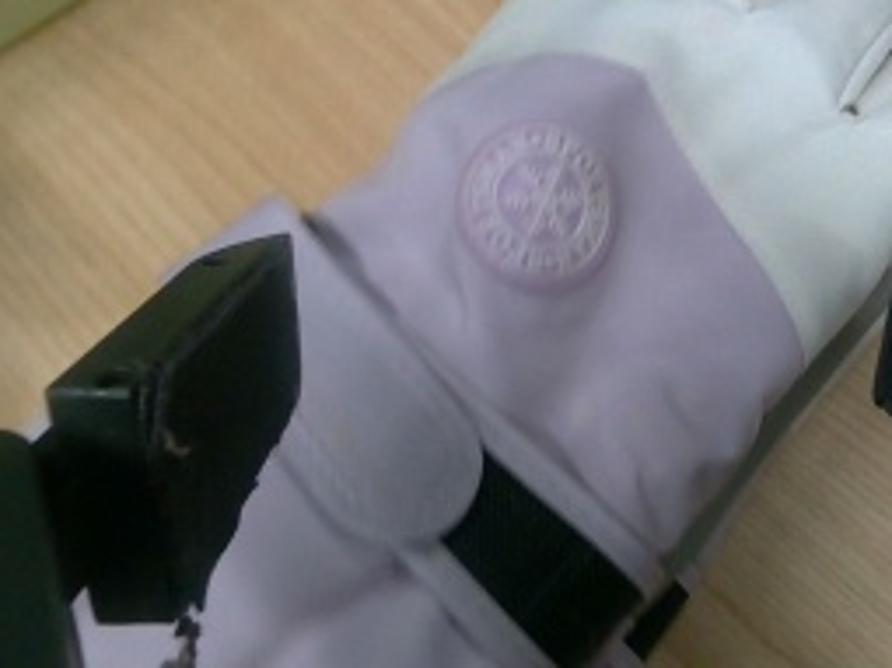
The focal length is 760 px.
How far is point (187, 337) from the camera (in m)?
0.07
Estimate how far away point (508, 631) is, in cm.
10.9
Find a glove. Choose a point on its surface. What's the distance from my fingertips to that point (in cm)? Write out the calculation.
Where the fingertips would meet: at (573, 292), depth ≈ 11.2 cm
Glove: at (708, 117), depth ≈ 14.4 cm
Ahead = object depth - fingertip depth = 14.4 - 11.2 = 3.2 cm
Right of the fingertips ≈ 2.8 cm
Down from the fingertips ≈ -3.1 cm
Distance = √(ahead² + right² + down²) = √(3.2² + 2.8² + (-3.1)²) = 5.3 cm
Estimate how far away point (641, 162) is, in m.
0.14
